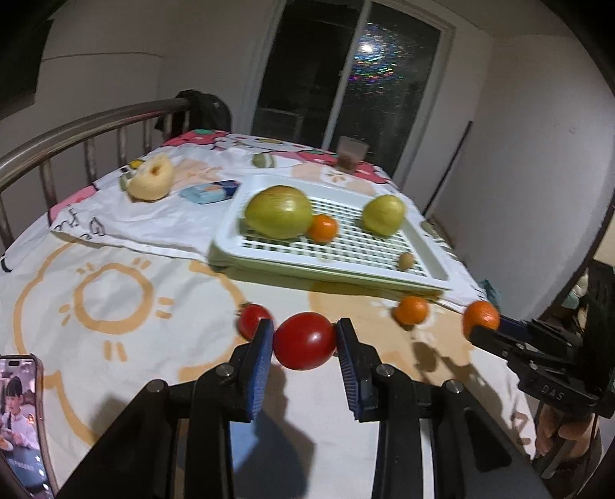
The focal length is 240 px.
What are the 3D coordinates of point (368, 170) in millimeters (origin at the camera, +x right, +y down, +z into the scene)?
(241, -349, 805)

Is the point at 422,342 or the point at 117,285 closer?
the point at 117,285

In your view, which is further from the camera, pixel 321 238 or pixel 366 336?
pixel 321 238

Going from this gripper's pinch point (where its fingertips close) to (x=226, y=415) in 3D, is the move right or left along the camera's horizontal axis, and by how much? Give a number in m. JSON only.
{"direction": "left", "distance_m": 0.024}

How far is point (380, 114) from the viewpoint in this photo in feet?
5.698

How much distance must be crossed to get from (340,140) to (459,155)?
72.74 inches

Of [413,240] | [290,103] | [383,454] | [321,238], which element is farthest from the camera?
[290,103]

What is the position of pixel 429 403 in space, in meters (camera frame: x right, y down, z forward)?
(0.044, 0.049, 0.064)

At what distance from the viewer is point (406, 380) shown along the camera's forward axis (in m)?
0.071

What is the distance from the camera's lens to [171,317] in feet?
0.606

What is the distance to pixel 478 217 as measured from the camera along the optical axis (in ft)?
4.794

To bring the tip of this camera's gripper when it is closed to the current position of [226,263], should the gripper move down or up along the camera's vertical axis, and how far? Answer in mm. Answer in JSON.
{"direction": "up", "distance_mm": 35}

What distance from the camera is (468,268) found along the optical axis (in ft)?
4.976

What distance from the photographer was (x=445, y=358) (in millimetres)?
222

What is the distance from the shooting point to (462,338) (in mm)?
252

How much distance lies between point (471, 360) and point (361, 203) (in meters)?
0.342

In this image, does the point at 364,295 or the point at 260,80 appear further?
the point at 260,80

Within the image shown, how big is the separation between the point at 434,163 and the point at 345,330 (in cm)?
230.7

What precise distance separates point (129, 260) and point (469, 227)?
81.32 inches

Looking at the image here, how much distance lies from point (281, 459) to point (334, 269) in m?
0.177

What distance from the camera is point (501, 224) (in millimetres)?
1201

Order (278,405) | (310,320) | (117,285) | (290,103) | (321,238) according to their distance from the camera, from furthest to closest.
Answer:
1. (290,103)
2. (321,238)
3. (117,285)
4. (278,405)
5. (310,320)

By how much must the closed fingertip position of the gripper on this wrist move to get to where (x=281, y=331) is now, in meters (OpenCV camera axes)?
(-0.011, -0.001, -0.014)

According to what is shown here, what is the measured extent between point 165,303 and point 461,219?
2.123 meters

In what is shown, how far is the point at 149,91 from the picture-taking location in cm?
136.2

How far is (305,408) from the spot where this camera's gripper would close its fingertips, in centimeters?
7.9

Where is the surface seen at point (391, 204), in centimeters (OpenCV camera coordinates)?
(13.6, -9.4, 34.3)
